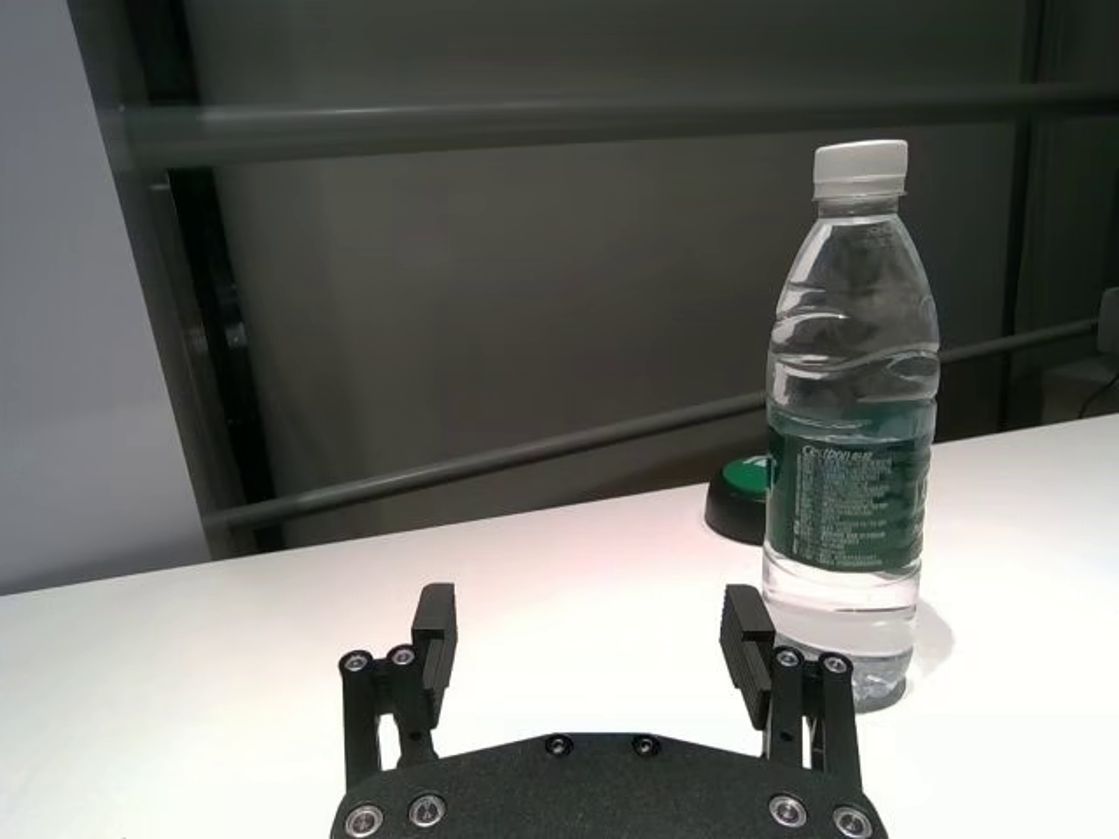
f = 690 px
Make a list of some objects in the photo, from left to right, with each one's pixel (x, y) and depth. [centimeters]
- green and black button: [736, 497]; 43.6 cm
- clear plastic water bottle: [854, 364]; 24.3 cm

